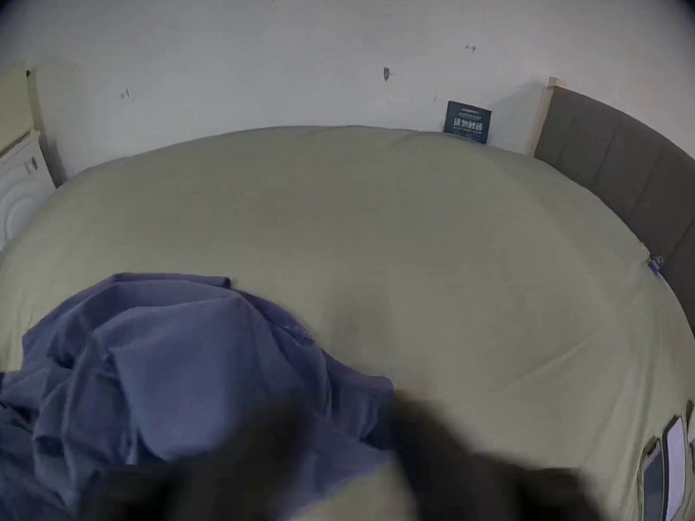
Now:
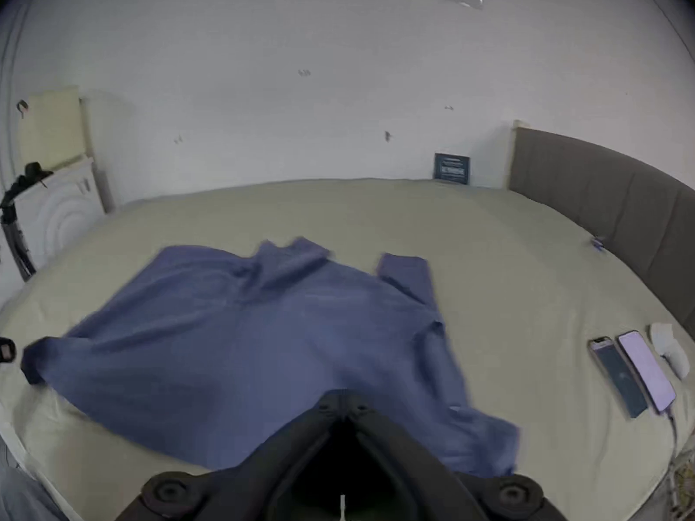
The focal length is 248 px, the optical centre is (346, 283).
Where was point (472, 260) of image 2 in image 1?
[520, 319]
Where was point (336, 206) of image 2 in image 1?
[290, 169]
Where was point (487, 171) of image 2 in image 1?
[511, 131]
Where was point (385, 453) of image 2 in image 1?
on the gripper
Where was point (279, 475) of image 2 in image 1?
on the gripper
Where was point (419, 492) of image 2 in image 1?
on the gripper
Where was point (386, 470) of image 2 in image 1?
on the gripper
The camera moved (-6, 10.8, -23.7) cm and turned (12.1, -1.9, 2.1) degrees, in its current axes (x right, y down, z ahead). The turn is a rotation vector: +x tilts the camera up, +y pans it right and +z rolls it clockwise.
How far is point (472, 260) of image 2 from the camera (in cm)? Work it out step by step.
Match in image 1: (520, 319)
Lens distortion: too large to triangulate
Estimated depth ≈ 41.1 cm
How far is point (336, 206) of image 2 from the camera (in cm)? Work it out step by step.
Match in image 1: (290, 169)
Lens distortion: too large to triangulate
Estimated depth ≈ 66.9 cm
